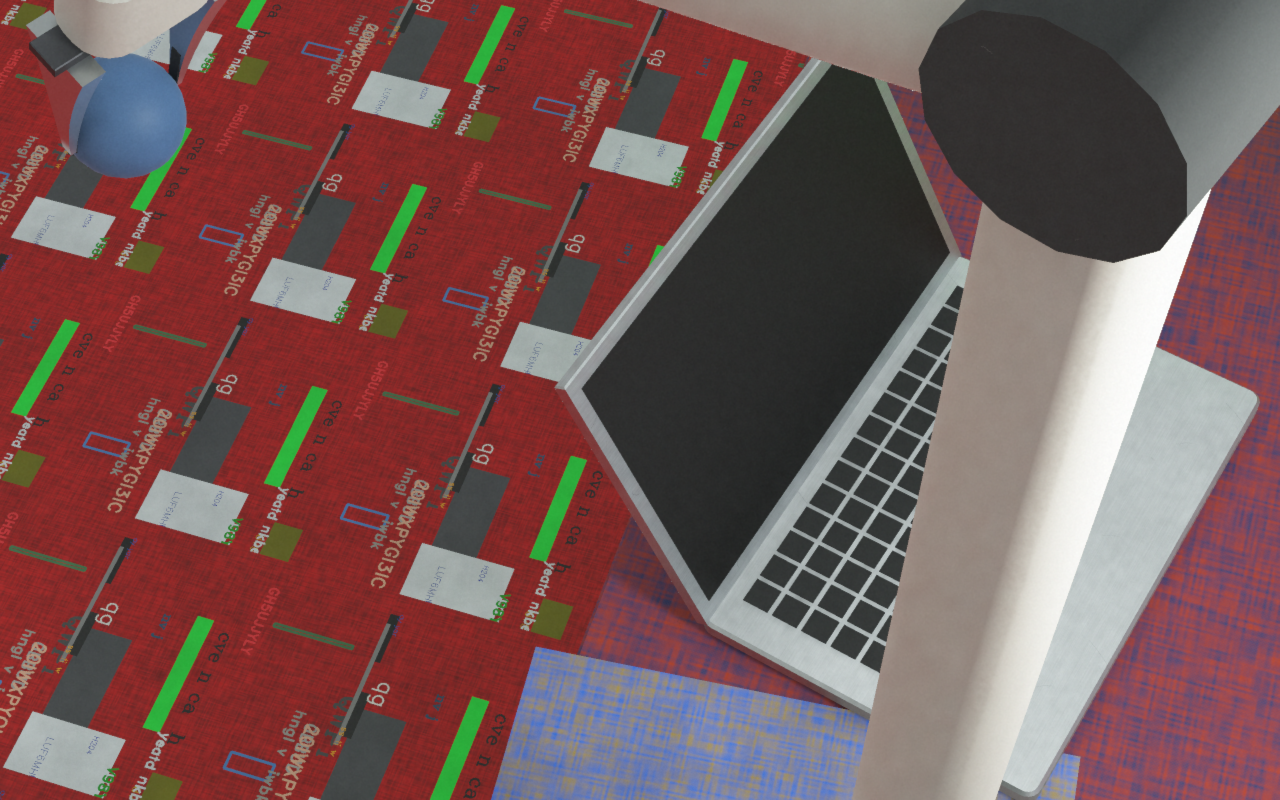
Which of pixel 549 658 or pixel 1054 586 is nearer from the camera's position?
pixel 1054 586

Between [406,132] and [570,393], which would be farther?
[406,132]

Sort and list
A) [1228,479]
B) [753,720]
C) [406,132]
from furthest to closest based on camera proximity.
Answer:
[406,132], [1228,479], [753,720]

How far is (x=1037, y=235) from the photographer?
0.58 m

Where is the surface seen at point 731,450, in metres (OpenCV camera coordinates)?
(0.052, 0.029, 1.266)

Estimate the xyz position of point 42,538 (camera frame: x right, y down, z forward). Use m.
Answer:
(-0.600, 0.139, 2.249)

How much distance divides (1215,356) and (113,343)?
53.39 inches

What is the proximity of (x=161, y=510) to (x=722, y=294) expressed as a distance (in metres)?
1.17

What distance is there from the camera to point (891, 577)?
1284mm

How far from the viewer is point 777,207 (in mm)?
1269

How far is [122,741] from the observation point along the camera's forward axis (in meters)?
2.12

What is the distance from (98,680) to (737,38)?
3.436 ft

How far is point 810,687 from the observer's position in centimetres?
125.5

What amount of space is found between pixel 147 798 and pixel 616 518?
0.53m

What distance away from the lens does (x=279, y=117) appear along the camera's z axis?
100.79 inches

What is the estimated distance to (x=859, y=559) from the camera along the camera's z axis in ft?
4.23

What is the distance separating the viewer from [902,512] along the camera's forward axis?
4.290ft
